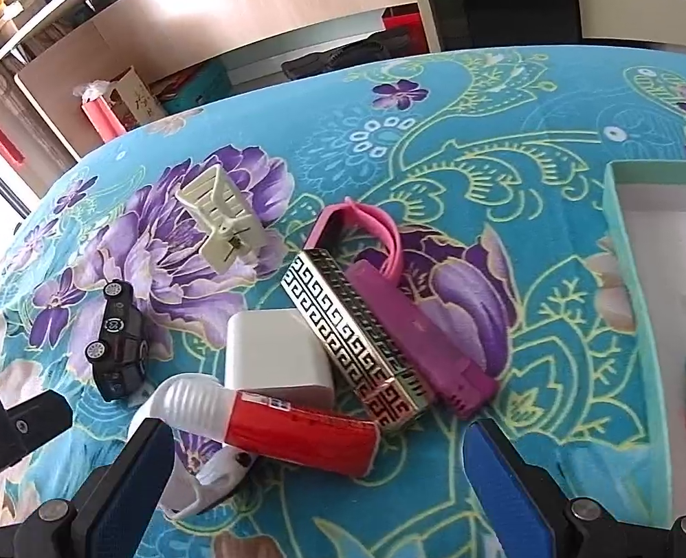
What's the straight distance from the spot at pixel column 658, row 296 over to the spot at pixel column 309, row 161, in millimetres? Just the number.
222

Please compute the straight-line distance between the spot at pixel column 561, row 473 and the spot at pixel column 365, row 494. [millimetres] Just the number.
71

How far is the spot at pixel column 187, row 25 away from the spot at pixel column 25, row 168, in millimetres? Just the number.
761

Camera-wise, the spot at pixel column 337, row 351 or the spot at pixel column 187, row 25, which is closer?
spot at pixel column 337, row 351

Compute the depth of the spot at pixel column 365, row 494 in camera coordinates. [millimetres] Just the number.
137

